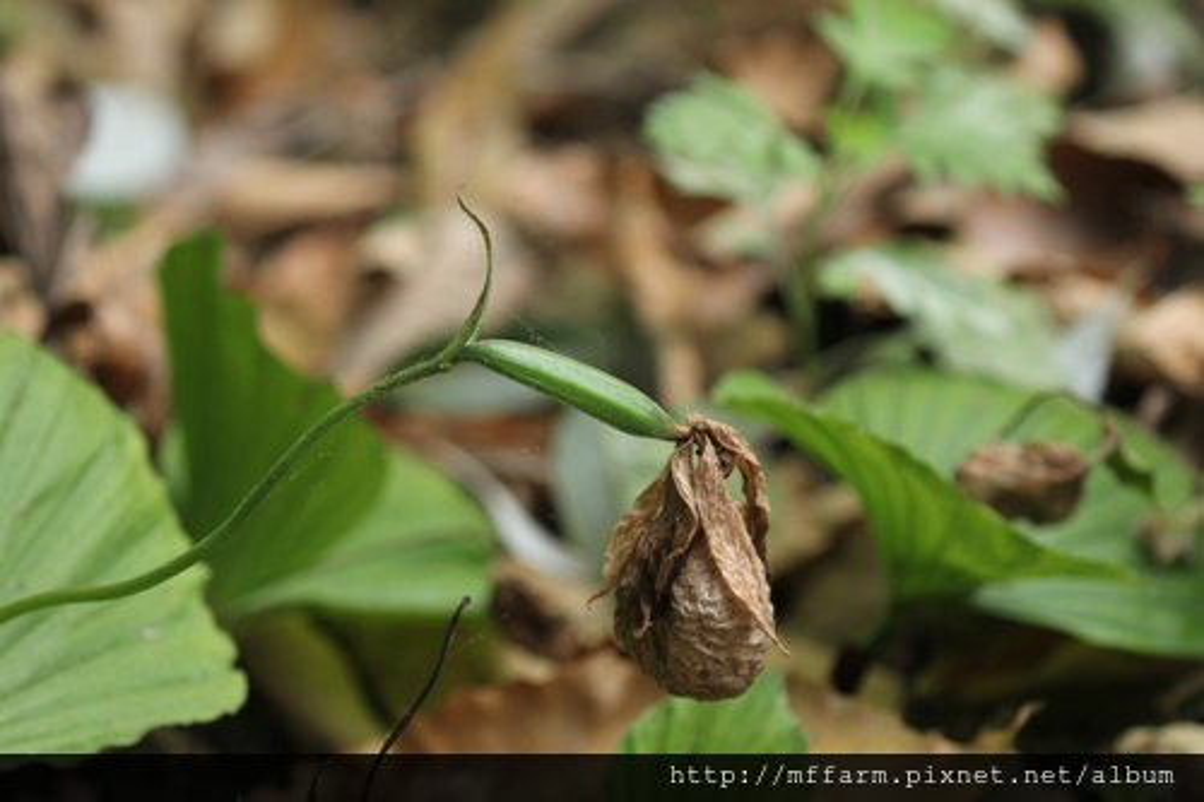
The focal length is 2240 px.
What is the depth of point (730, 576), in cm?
30.3
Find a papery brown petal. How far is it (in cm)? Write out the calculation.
Position in the image: (733, 543)
Edges: (704, 444), (783, 651)
Apparent size = √((783 − 704)² + (651 − 444)²) = 222 px
Physical size ≈ 3.0 cm
Distance = focal length × physical size ÷ apparent size = 2240 × 3.0 ÷ 222 = 30.3 cm
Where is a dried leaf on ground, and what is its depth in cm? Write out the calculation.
Position in the image: (540, 714)
Edges: (367, 745), (663, 692)
Apparent size = √((663 − 367)² + (745 − 692)²) = 301 px
Physical size ≈ 5.5 cm
Distance = focal length × physical size ÷ apparent size = 2240 × 5.5 ÷ 301 = 40.9 cm
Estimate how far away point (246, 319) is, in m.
0.430
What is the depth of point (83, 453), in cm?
37.3
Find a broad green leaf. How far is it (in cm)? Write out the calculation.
Position in the image: (909, 504)
Edges: (726, 379), (1106, 576)
Apparent size = √((1106 − 726)² + (576 − 379)²) = 428 px
Physical size ≈ 7.4 cm
Distance = focal length × physical size ÷ apparent size = 2240 × 7.4 ÷ 428 = 38.7 cm
